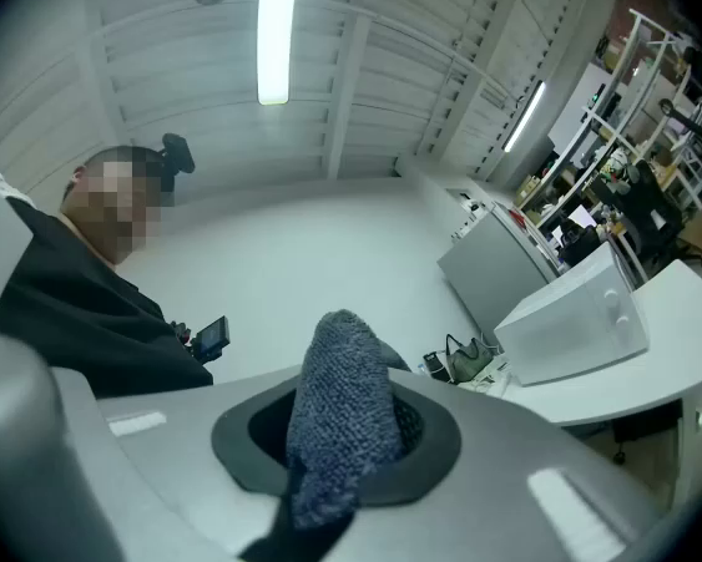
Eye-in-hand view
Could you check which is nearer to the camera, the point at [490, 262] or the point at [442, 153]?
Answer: The point at [490, 262] is closest.
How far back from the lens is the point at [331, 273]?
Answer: 113.3 centimeters or so.
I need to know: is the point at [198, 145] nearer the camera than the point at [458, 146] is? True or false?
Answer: True
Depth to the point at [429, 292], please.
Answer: Estimated at 121.3 centimeters.
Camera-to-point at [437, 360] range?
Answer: The point at [437, 360] sits about 92.0 centimeters away.
